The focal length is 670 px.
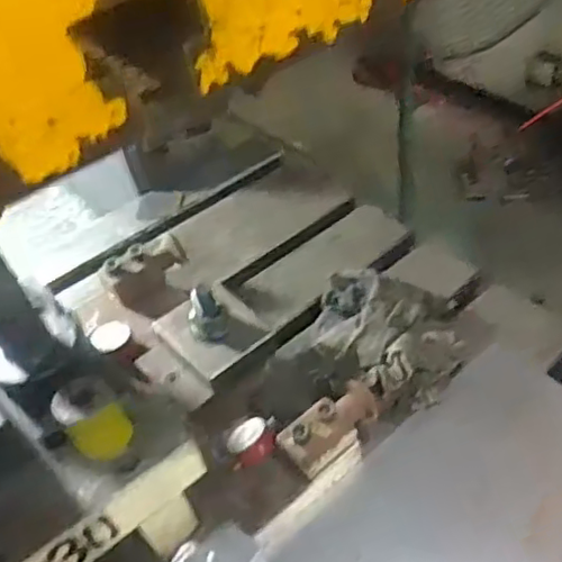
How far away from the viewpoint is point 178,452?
519 mm

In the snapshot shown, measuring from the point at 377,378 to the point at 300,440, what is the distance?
11.5cm

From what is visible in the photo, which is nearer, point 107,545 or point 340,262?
point 107,545

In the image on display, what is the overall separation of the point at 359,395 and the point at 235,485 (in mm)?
134

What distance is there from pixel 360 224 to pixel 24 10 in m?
0.635

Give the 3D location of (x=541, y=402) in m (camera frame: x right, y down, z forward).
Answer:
(0.253, 0.119, 0.615)

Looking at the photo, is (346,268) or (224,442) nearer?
(224,442)

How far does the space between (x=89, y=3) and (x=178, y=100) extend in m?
0.175

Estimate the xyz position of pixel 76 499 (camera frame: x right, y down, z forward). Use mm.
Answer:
(-140, 156, 488)

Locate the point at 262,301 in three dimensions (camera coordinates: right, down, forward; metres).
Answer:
(-0.017, 0.026, 0.768)

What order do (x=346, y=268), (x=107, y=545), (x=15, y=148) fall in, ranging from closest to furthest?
1. (x=15, y=148)
2. (x=107, y=545)
3. (x=346, y=268)

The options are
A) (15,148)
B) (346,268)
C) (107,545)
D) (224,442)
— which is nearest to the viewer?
(15,148)

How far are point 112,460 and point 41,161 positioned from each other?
34.6 centimetres

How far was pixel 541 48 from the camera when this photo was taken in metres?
2.252

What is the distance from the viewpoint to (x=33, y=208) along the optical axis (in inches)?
50.02

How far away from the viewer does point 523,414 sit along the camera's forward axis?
0.611 m

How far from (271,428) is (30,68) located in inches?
17.50

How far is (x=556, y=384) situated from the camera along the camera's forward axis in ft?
2.106

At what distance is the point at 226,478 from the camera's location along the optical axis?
587mm

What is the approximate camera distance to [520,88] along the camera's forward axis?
2.273 m

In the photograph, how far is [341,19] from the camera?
0.831 feet

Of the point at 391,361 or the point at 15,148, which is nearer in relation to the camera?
the point at 15,148

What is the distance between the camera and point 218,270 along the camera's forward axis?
840 mm
